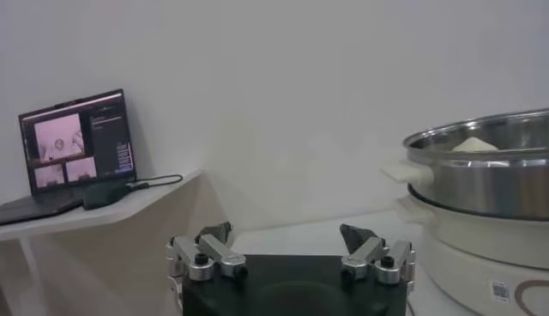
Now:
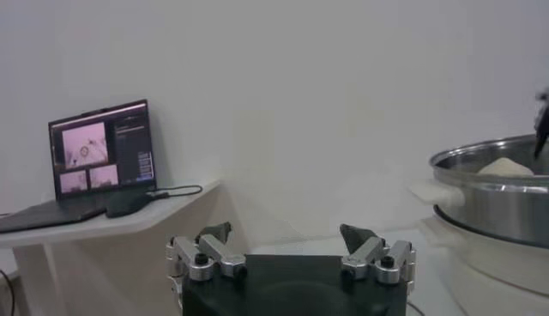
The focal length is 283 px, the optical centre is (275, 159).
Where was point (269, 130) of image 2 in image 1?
[249, 118]
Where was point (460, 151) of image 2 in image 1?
[432, 132]
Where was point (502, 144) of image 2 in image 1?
[471, 125]
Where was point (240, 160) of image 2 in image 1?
[221, 148]
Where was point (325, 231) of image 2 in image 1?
[306, 216]
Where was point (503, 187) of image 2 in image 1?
[470, 163]
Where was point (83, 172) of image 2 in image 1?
[59, 165]
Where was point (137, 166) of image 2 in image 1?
[116, 157]
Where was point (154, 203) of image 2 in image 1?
[134, 194]
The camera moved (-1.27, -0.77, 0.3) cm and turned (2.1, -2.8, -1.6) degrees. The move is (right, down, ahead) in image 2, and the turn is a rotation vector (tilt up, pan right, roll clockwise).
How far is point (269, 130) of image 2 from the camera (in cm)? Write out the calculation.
Same point in image 1: (249, 118)
Lens distortion: small
Corrected for the turn = (249, 118) rotated by (-2.1, 2.8, 1.6) degrees = (264, 128)
Shift in x = 264 - 269 = -5 px, too small to triangulate
Depth by eye ≈ 76.4 cm
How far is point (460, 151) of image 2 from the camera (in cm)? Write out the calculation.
Same point in image 1: (432, 132)
Lens distortion: small
Corrected for the turn = (432, 132) rotated by (-2.1, 2.8, 1.6) degrees = (451, 147)
Shift in x = 451 - 460 = -9 px, too small to triangulate
Depth by eye ≈ 47.1 cm
